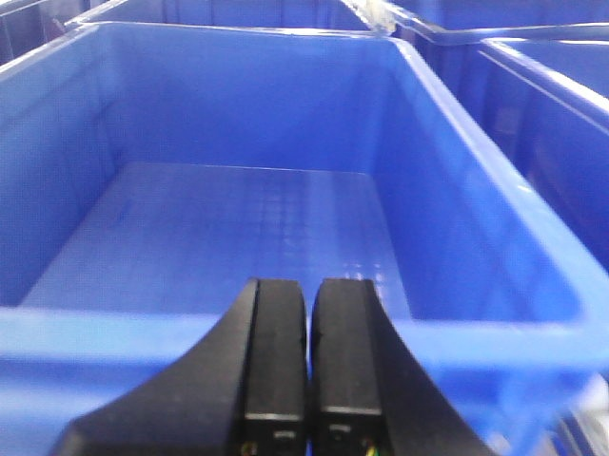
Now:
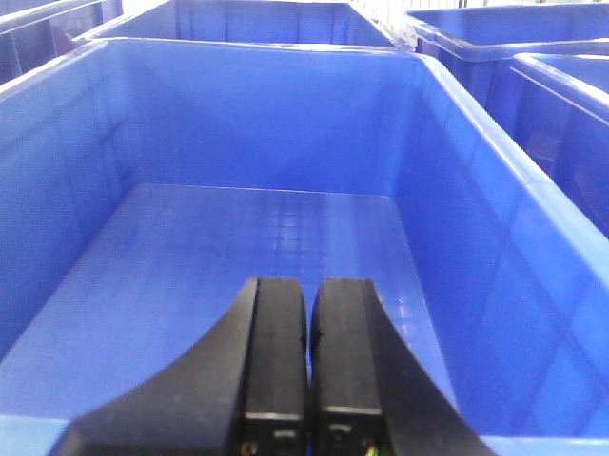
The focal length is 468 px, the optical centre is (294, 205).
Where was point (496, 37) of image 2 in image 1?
[469, 22]
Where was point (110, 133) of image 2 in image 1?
[102, 113]
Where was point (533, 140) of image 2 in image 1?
[499, 119]
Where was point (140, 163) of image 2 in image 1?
[130, 143]
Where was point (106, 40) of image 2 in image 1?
[97, 24]
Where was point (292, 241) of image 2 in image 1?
[276, 216]
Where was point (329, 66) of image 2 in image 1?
[310, 50]
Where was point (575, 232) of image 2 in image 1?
[513, 189]
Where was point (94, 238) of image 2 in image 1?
[89, 213]
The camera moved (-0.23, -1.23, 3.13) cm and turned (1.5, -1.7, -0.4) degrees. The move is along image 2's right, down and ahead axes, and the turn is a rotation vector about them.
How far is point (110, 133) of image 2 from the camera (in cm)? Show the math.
Match in image 1: (102, 113)
Lens distortion: small
With the camera's turn undone = (102, 113) rotated by (-1.5, 1.7, 0.4) degrees = (119, 125)
Parallax in x = 119 - 110 = 9 px, too small to triangulate
Depth: about 45.8 cm
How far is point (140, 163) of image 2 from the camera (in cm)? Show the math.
Match in image 1: (130, 143)
Lens distortion: small
With the camera's turn undone = (130, 143) rotated by (-1.5, 1.7, 0.4) degrees = (146, 155)
Parallax in y = 155 - 163 = -8 px, too small to triangulate
Depth: about 51.5 cm
